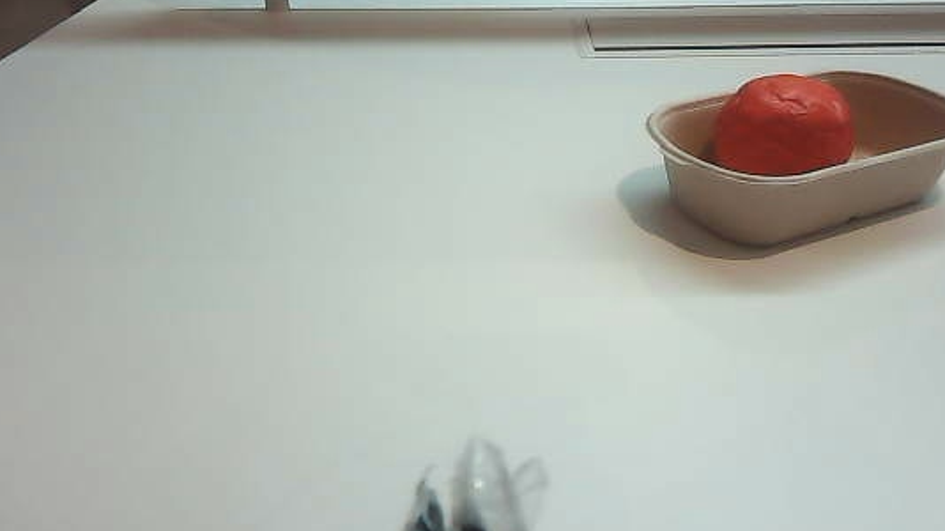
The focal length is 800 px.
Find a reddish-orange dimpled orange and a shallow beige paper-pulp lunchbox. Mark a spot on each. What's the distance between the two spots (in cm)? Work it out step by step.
Reddish-orange dimpled orange: pixel (784, 126), depth ~ 42.5 cm
Shallow beige paper-pulp lunchbox: pixel (829, 197), depth ~ 41.6 cm
Difference across the image ~ 4.3 cm
Depth difference = 42.5 - 41.6 = 0.9 cm
Straight-line distance = sqrt(difference across the image**2 + depth difference**2) = sqrt(4.3**2 + 0.9**2) = 4.4 cm
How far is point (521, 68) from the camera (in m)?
0.685
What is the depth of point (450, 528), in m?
0.277
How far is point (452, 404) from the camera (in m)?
0.330
